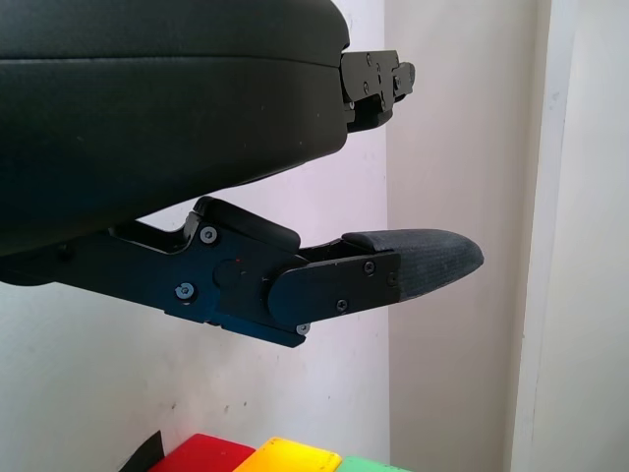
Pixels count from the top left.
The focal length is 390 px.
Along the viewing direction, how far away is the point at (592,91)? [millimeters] 498 millimeters
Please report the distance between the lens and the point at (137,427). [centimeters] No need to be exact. 19 centimeters
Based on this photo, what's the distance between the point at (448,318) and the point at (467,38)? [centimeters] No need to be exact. 40 centimeters
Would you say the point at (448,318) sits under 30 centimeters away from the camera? no
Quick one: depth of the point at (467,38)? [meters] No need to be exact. 0.50 meters
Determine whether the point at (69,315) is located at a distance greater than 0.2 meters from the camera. no
